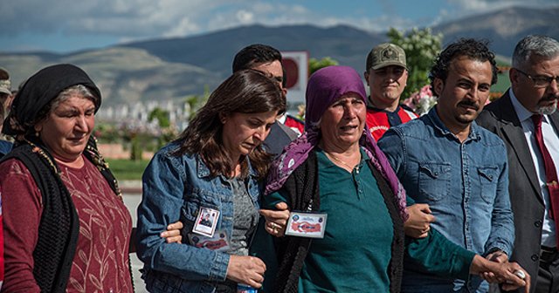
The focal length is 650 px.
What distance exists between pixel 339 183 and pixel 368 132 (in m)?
0.37

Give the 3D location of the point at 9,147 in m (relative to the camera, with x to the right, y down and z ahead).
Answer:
(-1.66, 0.01, 4.02)

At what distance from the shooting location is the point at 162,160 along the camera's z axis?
118 inches

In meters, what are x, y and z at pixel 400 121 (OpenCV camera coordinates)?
(1.00, -0.21, 5.41)

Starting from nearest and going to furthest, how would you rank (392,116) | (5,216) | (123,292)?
(5,216) → (123,292) → (392,116)

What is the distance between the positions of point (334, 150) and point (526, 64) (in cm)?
157

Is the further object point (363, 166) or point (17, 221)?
point (363, 166)

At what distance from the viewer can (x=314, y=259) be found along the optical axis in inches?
119

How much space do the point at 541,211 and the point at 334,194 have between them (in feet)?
4.75

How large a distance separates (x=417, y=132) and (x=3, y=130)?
2026mm

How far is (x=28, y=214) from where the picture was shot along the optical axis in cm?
254

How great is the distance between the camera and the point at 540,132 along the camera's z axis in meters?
4.00

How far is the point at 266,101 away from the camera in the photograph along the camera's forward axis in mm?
3035

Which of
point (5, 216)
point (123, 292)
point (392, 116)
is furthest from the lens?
point (392, 116)

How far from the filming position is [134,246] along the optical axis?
10.6ft

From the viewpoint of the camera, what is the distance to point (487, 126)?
13.0ft

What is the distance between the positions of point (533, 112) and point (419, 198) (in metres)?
1.14

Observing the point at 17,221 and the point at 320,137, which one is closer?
the point at 17,221

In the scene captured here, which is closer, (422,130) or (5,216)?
(5,216)

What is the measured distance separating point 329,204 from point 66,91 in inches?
50.1

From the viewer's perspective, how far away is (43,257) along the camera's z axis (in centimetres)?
261

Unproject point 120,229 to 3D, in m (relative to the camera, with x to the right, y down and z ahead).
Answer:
(-0.72, 0.38, 2.99)

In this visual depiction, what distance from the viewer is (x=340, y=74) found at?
309 cm
